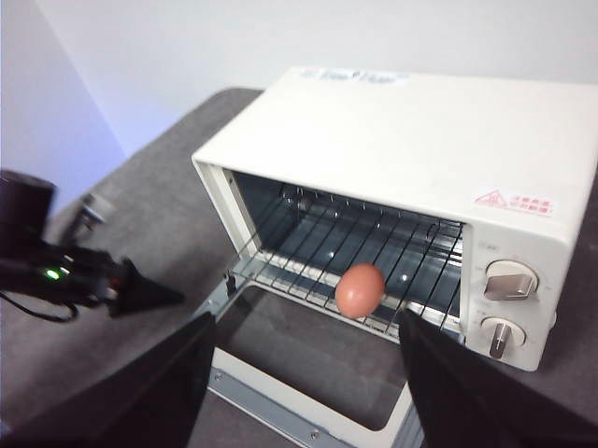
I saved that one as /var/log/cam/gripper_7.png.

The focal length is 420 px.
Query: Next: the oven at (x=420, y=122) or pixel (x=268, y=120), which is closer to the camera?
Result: The oven at (x=420, y=122).
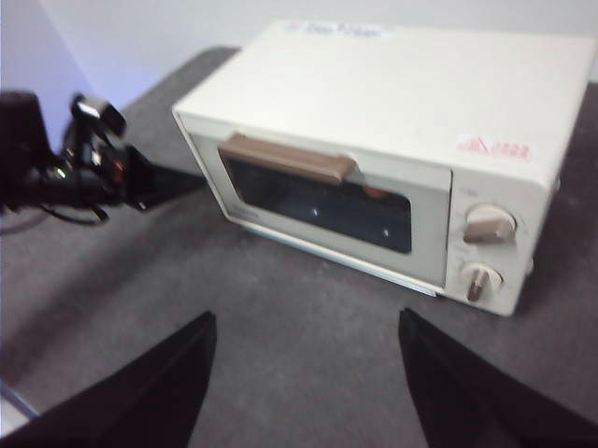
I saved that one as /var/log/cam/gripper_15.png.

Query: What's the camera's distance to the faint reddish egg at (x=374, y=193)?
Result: Around 0.384 meters.
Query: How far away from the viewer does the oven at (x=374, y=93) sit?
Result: Around 0.385 meters.
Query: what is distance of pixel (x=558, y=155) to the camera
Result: Around 0.294 meters.
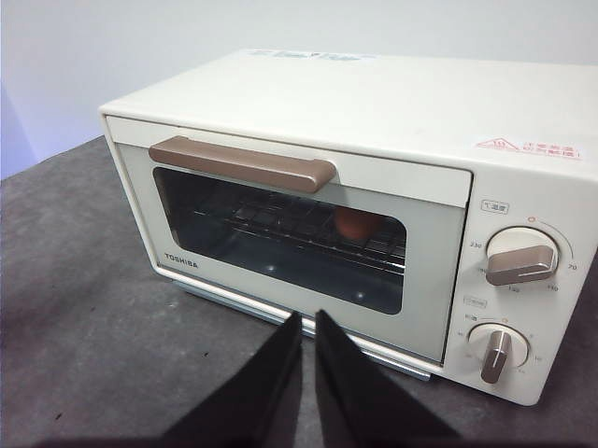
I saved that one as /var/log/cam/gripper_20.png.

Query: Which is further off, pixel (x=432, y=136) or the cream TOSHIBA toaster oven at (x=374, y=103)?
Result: The cream TOSHIBA toaster oven at (x=374, y=103).
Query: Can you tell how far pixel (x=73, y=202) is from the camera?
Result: Around 0.623 meters.
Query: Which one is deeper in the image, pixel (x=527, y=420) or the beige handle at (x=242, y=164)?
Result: Pixel (x=527, y=420).
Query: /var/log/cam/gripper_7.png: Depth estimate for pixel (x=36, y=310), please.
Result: Around 0.617 meters.
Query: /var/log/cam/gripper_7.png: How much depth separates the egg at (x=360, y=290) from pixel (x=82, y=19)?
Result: Around 0.587 meters.
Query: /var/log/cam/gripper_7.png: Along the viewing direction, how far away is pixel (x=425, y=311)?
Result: Around 0.428 meters.
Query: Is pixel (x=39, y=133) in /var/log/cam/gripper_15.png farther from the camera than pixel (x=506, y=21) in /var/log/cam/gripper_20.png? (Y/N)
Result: N.
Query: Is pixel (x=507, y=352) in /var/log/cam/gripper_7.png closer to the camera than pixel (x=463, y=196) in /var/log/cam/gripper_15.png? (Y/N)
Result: N.
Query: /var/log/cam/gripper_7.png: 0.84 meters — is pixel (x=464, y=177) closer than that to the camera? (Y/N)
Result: Y.
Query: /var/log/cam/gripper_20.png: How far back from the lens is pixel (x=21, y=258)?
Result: Around 0.516 meters.
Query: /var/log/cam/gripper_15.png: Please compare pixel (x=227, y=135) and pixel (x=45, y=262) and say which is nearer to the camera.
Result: Pixel (x=227, y=135).
